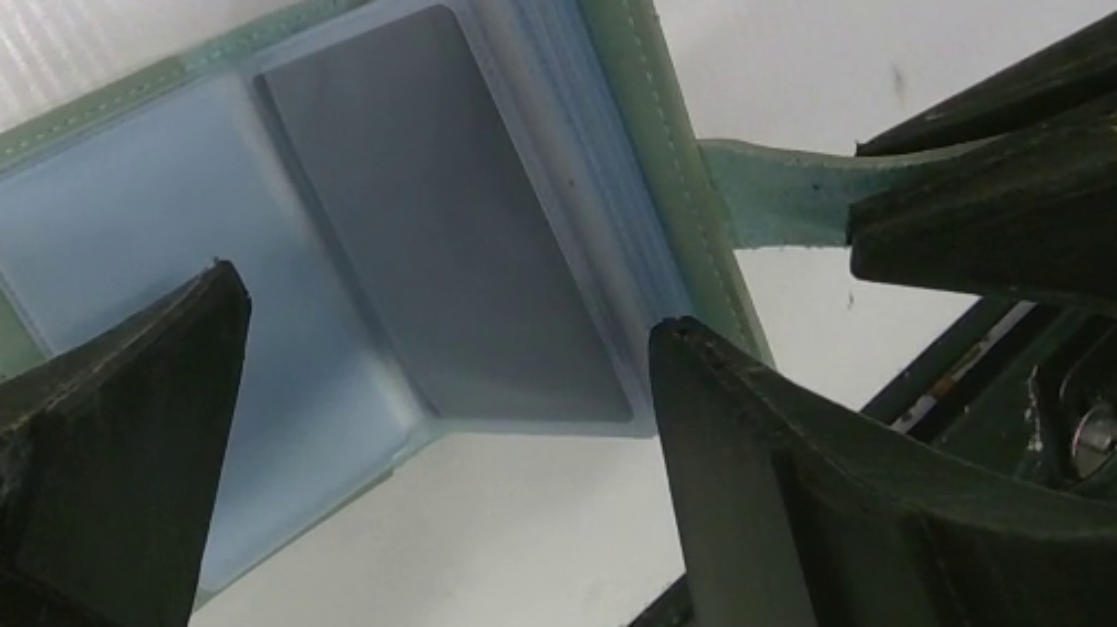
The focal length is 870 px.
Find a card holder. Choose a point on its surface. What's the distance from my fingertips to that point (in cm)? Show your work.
Where the fingertips would meet: pixel (443, 338), depth ≈ 14.9 cm
Card holder: pixel (374, 146), depth ≈ 16.3 cm
Forward = object depth - fingertip depth = 16.3 - 14.9 = 1.4 cm
Right of the fingertips ≈ -1.4 cm
Down from the fingertips ≈ -3.4 cm
Total distance = √(forward² + right² + down²) = √(1.4² + (-1.4)² + (-3.4)²) = 3.9 cm
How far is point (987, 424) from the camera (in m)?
0.30
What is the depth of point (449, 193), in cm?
15.9
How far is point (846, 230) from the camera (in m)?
0.12
